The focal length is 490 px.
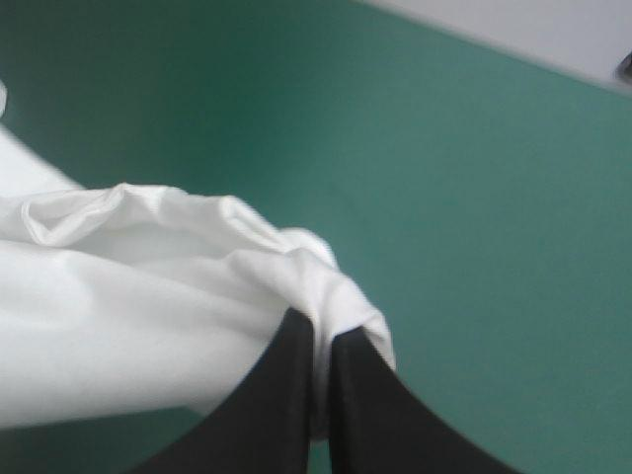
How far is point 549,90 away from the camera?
0.564m

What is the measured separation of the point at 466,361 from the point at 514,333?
55 millimetres

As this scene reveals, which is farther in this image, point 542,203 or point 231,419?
point 542,203

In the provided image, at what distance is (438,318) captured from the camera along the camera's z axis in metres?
0.461

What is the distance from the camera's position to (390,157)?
1.715 ft

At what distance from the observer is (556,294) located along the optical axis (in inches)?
18.63

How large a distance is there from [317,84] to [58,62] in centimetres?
29.1

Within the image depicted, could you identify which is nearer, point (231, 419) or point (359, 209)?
point (231, 419)

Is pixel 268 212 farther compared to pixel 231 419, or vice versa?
pixel 268 212

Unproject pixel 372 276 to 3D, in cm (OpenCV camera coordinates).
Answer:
(5.6, 6.1, 47.2)

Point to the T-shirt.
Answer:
[149,297]

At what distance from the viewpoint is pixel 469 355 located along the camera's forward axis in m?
0.449

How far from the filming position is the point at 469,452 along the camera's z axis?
0.064m

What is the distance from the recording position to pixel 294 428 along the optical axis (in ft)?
0.234

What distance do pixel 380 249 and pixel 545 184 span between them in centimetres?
19.2

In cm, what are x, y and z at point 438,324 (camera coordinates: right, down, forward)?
(11.6, 10.3, 45.8)

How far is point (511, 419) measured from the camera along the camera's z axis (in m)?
0.431

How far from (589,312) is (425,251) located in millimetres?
162
